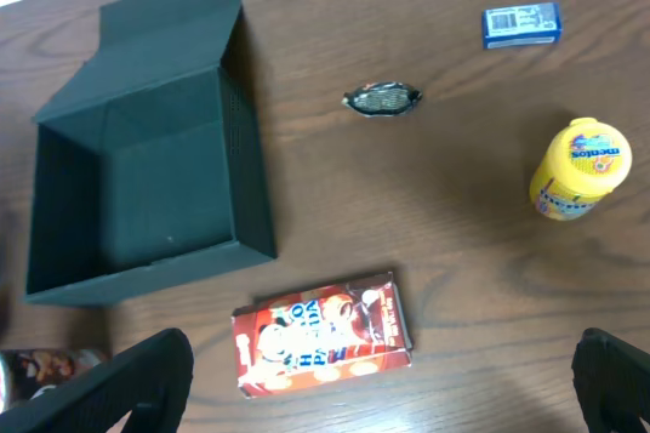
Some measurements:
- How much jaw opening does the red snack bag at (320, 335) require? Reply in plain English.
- Close to 7.5 cm.
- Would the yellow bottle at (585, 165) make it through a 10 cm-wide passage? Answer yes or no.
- Yes.
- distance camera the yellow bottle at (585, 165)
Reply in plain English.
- It's 28.1 cm away.
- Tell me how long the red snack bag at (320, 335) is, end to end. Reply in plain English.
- It's about 14.0 cm long.
